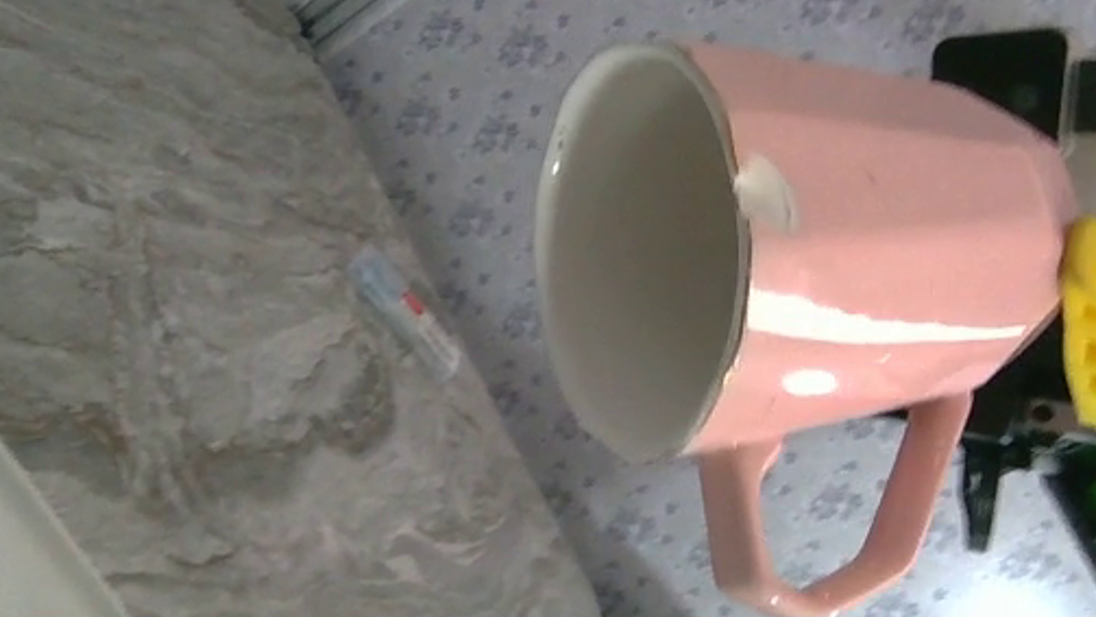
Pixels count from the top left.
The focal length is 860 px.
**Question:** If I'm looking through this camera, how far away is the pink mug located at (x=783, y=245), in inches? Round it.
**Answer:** 6in

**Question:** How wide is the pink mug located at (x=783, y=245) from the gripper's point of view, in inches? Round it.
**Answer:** 4in

